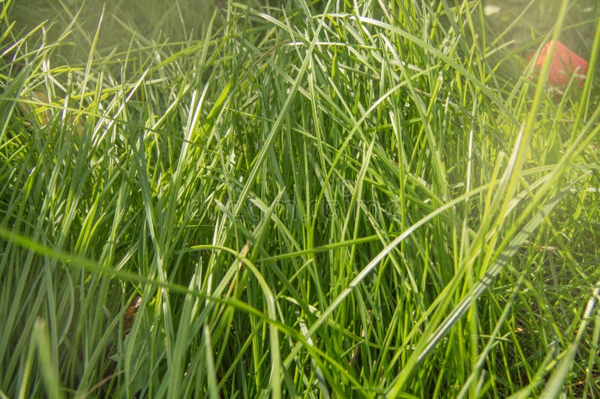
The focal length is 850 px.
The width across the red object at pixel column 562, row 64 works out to 55 mm.
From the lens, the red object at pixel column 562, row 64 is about 808 mm away.
